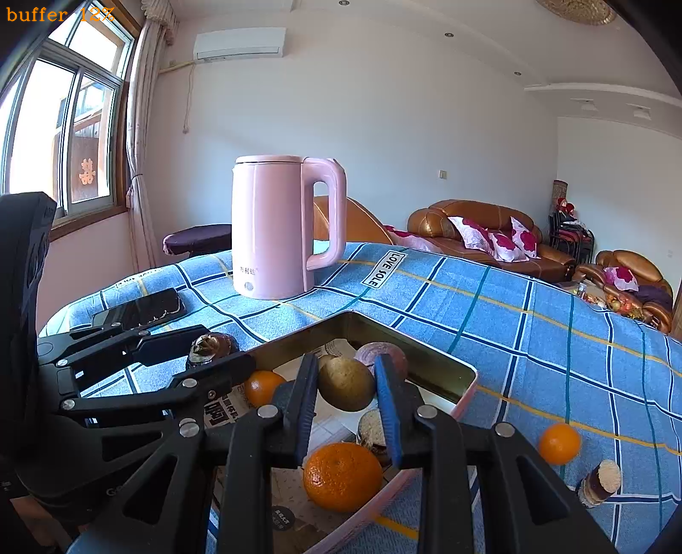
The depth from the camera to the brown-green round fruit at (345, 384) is 0.11 meters.
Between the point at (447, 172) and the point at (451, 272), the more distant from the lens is the point at (447, 172).
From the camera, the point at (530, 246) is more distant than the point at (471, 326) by 2.03 meters.
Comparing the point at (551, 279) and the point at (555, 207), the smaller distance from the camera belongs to the point at (551, 279).
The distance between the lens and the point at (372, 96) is 1.93 meters.
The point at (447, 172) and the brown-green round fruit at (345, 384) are 2.90 meters apart.
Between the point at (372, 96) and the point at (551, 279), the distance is 2.61 meters.
